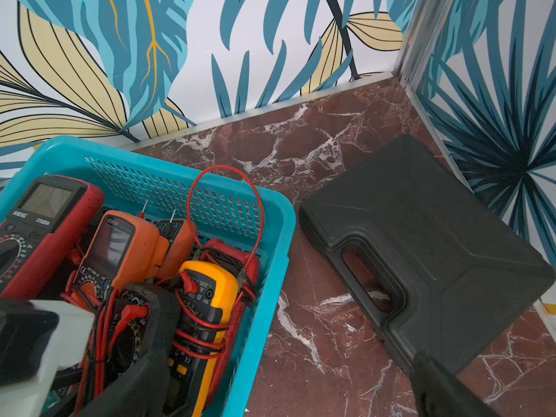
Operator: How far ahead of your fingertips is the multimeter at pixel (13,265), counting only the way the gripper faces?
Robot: 14.6 cm.
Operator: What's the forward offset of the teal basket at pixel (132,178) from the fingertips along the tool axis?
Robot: 26.7 cm.
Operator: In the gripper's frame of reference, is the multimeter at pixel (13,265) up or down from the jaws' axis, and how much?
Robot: 6.5 cm down.
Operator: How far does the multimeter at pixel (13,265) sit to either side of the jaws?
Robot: 27.9 cm to the left.
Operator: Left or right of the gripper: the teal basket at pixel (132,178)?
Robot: Left.
